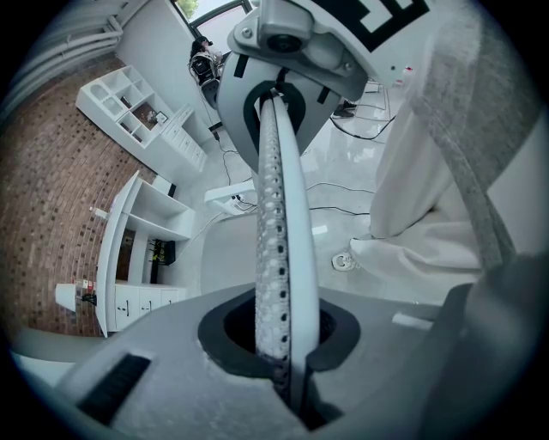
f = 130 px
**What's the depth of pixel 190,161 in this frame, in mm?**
Close to 1434 mm.

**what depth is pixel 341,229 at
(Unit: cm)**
Roughly 82.6 cm from the viewpoint.

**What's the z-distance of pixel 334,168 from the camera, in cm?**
Somewhere near 102.1 cm.

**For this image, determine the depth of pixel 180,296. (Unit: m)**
Depth: 0.931 m.

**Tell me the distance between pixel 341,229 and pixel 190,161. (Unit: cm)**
Somewhere around 185.2 cm.

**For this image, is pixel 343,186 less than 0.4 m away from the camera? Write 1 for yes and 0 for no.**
0

